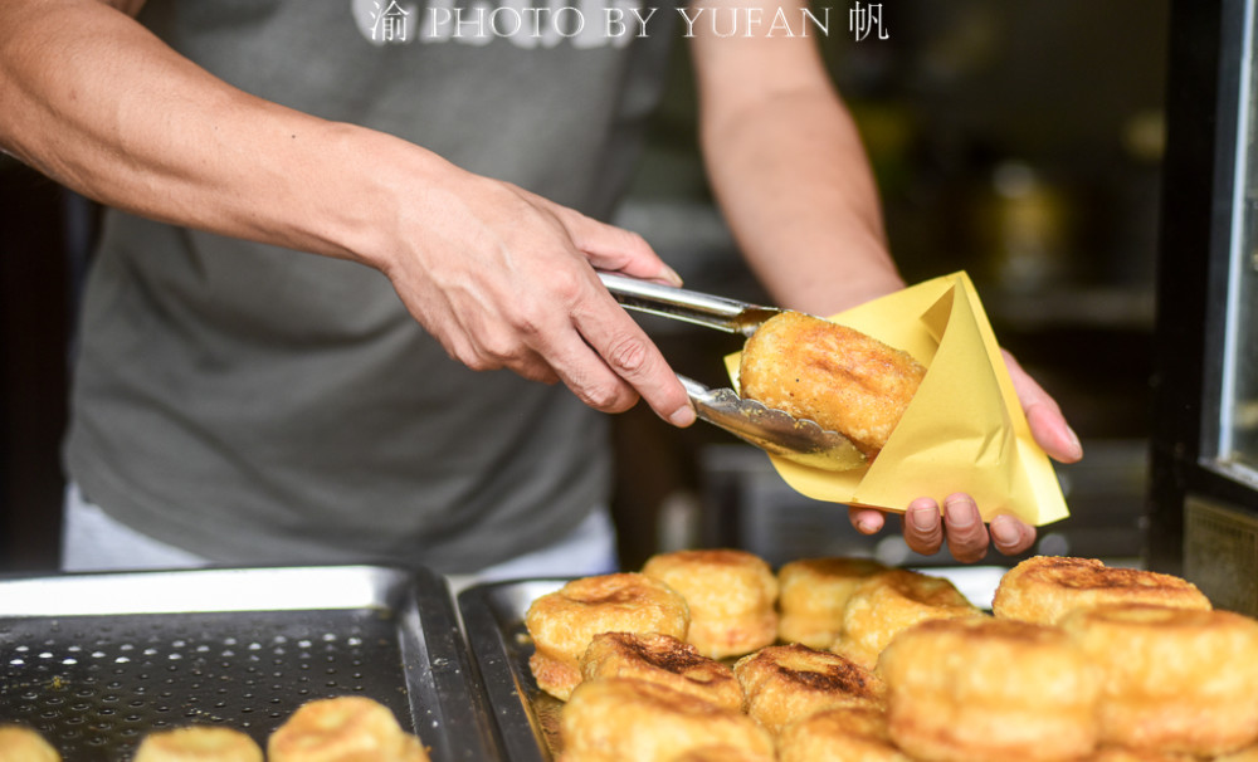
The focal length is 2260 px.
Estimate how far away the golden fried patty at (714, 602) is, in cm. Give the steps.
Edge pixels: (642, 571), (772, 572)
Real span ≈ 6.3 cm
Span in the image = √((772 - 642)² + (572 - 571)²) = 130 px
Depth = focal length × real span / span in the image = 2260 × 6.3 / 130 = 109.5 cm
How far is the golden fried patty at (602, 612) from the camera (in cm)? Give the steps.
Edge pixels: (532, 674), (683, 598)
Real span ≈ 7.8 cm
Span in the image = √((683 - 532)² + (674 - 598)²) = 169 px
Depth = focal length × real span / span in the image = 2260 × 7.8 / 169 = 104.3 cm
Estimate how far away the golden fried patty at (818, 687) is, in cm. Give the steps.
Edge pixels: (747, 713), (878, 679)
Real span ≈ 5.9 cm
Span in the image = √((878 - 747)² + (713 - 679)²) = 135 px
Depth = focal length × real span / span in the image = 2260 × 5.9 / 135 = 98.8 cm
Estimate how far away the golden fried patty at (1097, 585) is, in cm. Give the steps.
Edge pixels: (992, 602), (1211, 602)
Real span ≈ 9.5 cm
Span in the image = 1211 - 992 = 219 px
Depth = focal length × real span / span in the image = 2260 × 9.5 / 219 = 98.0 cm
